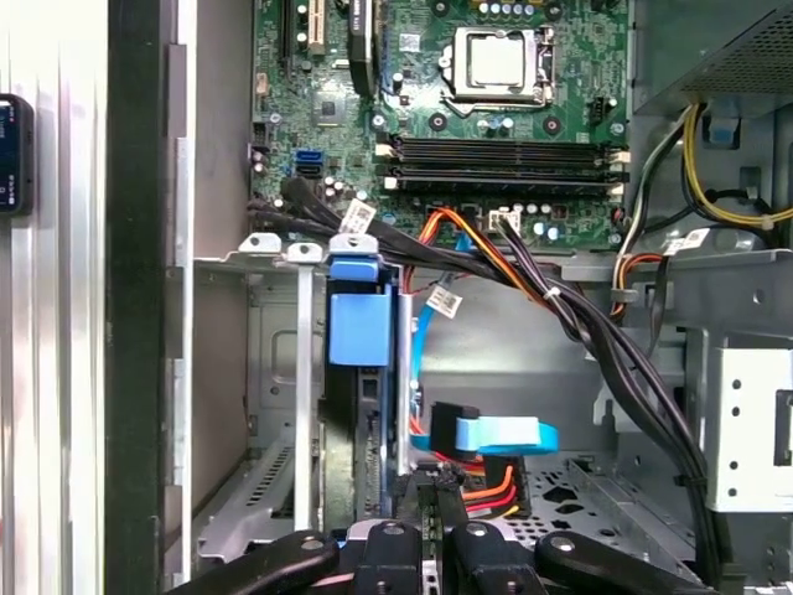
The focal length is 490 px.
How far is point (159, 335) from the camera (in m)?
0.163
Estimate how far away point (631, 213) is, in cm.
32.3
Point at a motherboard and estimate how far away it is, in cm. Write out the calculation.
Location: (480, 108)
Edge pixels: (253, 125), (626, 125)
Apparent span = 626 - 253 = 373 px
Physical span ≈ 24.1 cm
Distance from the camera = focal length * physical span / apparent span = 490 * 24.1 / 373 = 31.7 cm
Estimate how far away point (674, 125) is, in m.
0.313
